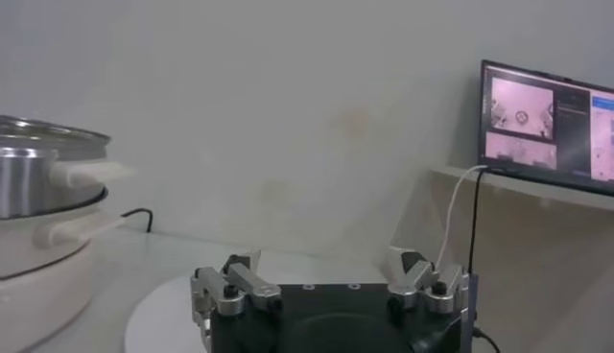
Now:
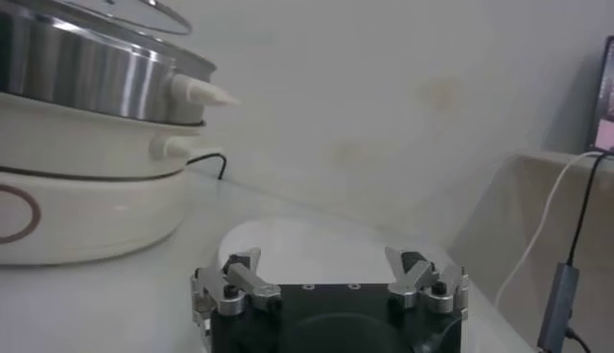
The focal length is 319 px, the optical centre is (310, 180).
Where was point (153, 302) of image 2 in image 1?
out of view
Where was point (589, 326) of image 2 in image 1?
[508, 313]
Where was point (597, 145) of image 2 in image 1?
[487, 155]
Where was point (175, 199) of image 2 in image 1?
[79, 277]
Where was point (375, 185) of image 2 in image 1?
[304, 215]
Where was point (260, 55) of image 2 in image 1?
[174, 105]
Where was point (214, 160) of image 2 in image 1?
[139, 215]
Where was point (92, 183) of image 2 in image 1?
out of view
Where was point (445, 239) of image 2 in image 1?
[377, 255]
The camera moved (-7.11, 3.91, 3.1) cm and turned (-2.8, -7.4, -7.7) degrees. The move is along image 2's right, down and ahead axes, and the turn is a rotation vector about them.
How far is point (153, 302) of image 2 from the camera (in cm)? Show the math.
Match in image 1: out of view, so can't triangulate
Depth by eye: about 28.1 cm
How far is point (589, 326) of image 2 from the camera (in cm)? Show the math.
Match in image 1: (508, 313)
Lens distortion: small
With the camera's turn undone = (508, 313) rotated by (2.8, 7.4, 7.7) degrees = (544, 336)
Shift in x = 544 - 589 = -45 px
Pixels from centre = 544 - 310 = 234 px
Depth = (focal length * move right - pixels from centre * move ahead) / shift = (319 * (-7.11) - 234 * 3.1) / (-45) = (-2268.09 - 725.4) / (-45) = -2993.49 / (-45) = 66.5 cm
